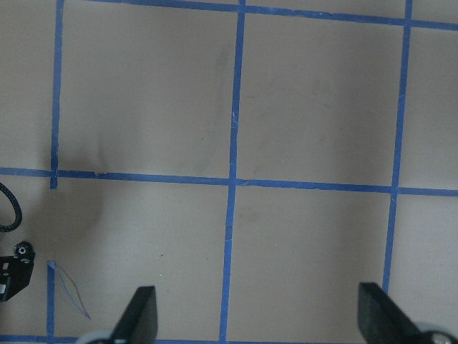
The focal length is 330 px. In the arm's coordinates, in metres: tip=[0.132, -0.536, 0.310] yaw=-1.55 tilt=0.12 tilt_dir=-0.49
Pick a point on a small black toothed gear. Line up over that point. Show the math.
Small black toothed gear: at (23, 249)
Where the gripper would land: (227, 211)
Gap right in the image ~ -0.281 m
Gap up in the image ~ -0.041 m
Image right, in the arm's axes = (cos(yaw), sin(yaw)) = (cos(-1.55), sin(-1.55)) = (0.021, -1.000)
Image up, in the arm's axes = (-sin(yaw), cos(yaw)) = (1.000, 0.021)
Move = gap right * image right + gap up * image up = -0.281 * (0.021, -1.000) + (-0.041) * (1.000, 0.021) = (-0.047, 0.280) m
Target = tip + move = (0.132, -0.536) + (-0.047, 0.280) = (0.085, -0.256) m
Distance to move = sqrt((-0.047)**2 + 0.280**2) = 0.284 m
Lined up already (within 0.02 m)? 0.284 >= 0.02, so no
